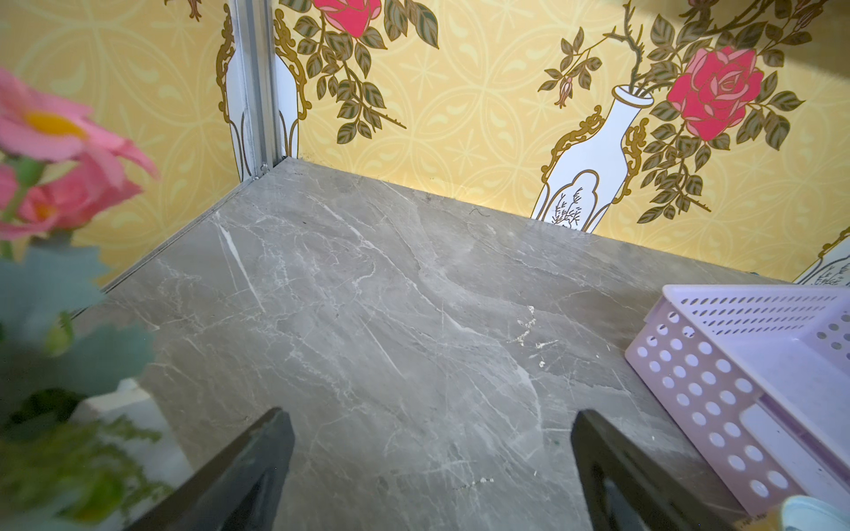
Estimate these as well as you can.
The left/right gap between the gripper fingers and the lavender perforated plastic basket near [777, 415] measures 23.5 cm to the right.
The lavender perforated plastic basket near [777, 415] lies ahead of the gripper tips, along the gripper axis, by 6.9 cm.
